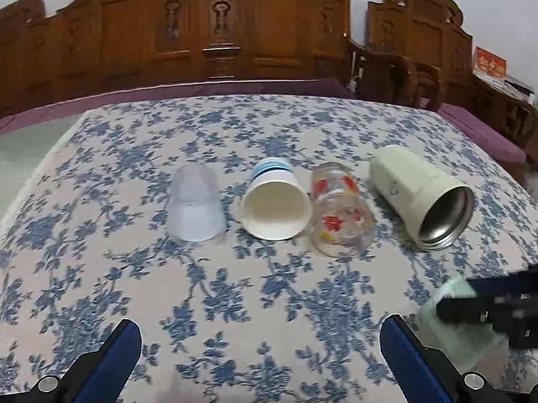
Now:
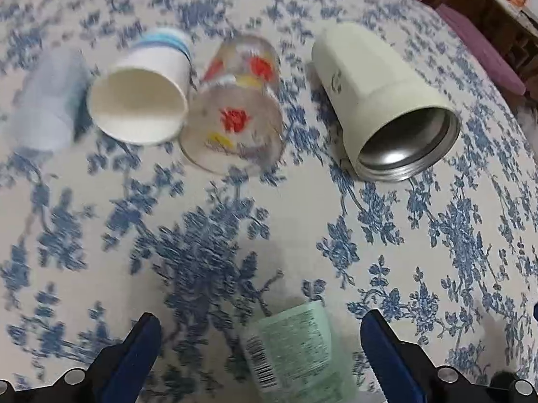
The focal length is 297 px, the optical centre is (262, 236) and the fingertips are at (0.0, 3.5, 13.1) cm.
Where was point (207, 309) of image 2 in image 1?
[346, 339]
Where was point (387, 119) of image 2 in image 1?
[430, 205]
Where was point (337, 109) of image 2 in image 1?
[397, 207]
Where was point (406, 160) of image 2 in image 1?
[446, 233]
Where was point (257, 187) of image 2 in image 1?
[358, 263]
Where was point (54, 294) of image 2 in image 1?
[222, 340]
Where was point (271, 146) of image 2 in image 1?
[361, 238]
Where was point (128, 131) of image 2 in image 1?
[266, 231]
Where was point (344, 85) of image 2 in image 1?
[400, 189]
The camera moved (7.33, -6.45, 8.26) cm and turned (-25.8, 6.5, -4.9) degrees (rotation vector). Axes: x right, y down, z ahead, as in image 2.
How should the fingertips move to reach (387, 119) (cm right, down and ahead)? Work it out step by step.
In image 1: (430, 205)
Lens distortion: too large to triangulate
Depth ≈ 15.9 cm
Right of the camera ≈ 7.6 cm
Down from the camera ≈ -7.1 cm
From the fingertips = (right, down, depth) - fingertips = (7.6, -7.1, 15.9) - (0.0, 3.5, 13.1) = (7.6, -10.6, 2.8) cm
Between the fingers? no
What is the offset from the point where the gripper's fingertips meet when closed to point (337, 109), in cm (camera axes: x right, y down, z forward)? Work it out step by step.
In image 1: (397, 207)
Lens distortion: too large to triangulate
Depth ≈ 20.8 cm
Right of the camera ≈ 5.8 cm
Down from the camera ≈ -9.8 cm
From the fingertips = (right, down, depth) - fingertips = (5.8, -9.8, 20.8) - (0.0, 3.5, 13.1) = (5.8, -13.3, 7.7) cm
Between the fingers? no
